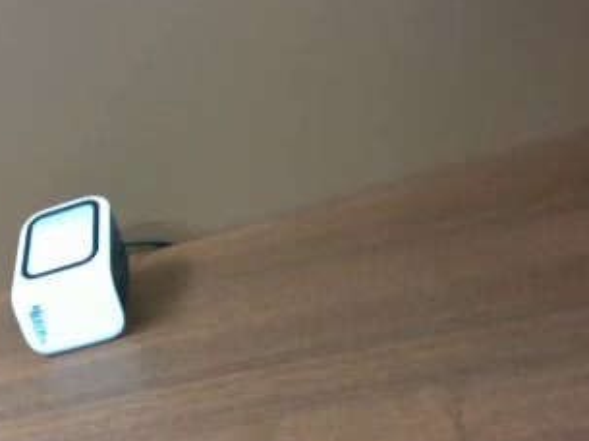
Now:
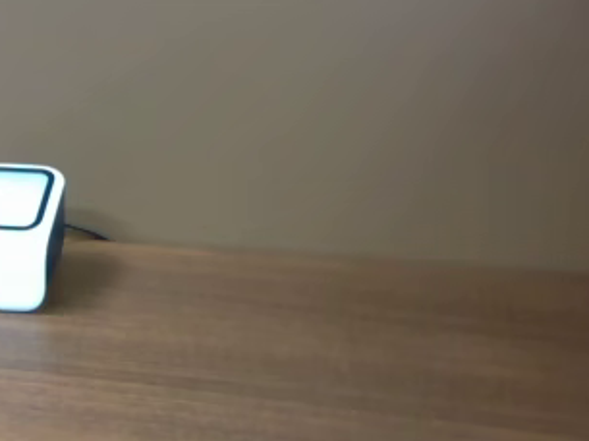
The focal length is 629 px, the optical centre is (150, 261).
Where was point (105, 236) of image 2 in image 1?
[168, 242]
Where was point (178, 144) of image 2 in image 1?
[205, 129]
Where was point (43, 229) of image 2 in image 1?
[102, 255]
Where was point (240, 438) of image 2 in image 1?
[349, 395]
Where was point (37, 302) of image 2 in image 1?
[120, 326]
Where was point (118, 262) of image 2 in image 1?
[187, 261]
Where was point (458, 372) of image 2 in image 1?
[565, 256]
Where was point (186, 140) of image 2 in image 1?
[211, 122]
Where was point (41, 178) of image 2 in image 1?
[87, 209]
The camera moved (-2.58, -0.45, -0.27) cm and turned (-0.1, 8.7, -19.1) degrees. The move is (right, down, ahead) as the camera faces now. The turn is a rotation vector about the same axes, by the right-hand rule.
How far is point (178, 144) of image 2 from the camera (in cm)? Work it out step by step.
Same point in image 1: (205, 129)
Lens distortion: small
Without the rotation = (205, 129) rotated by (0.1, -8.7, 19.1) degrees = (151, 138)
Parallax in x = 151 - 178 = -27 px
Pixels from centre = 151 - 150 = 1 px
Depth = (focal length × move right - pixels from centre × move ahead) / parallax = (629 × (-2.58) - 1 × (-0.27)) / (-27) = (-1622.82 - (-0.27)) / (-27) = -1622.55 / (-27) = 60.1 cm
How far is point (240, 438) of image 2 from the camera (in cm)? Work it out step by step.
Same point in image 1: (349, 395)
Lens distortion: small
Without the rotation = (349, 395) rotated by (0.1, -8.7, 19.1) degrees = (197, 430)
Parallax in x = 197 - 240 = -43 px
Pixels from centre = 197 - 150 = 47 px
Depth = (focal length × move right - pixels from centre × move ahead) / parallax = (629 × (-2.58) - 47 × (-0.27)) / (-43) = (-1622.82 - (-12.69)) / (-43) = -1610.13 / (-43) = 37.4 cm
